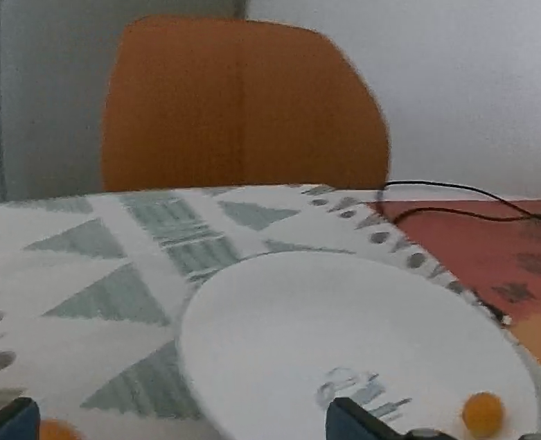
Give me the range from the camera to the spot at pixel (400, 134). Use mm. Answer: approximately 1134 mm
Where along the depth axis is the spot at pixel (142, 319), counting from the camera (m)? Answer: approximately 0.30 m
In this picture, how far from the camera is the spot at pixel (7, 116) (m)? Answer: approximately 1.40 m
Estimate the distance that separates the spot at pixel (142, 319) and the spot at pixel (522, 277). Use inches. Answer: approximately 15 in
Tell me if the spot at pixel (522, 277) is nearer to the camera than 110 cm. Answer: yes
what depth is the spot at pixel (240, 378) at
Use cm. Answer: approximately 25 cm
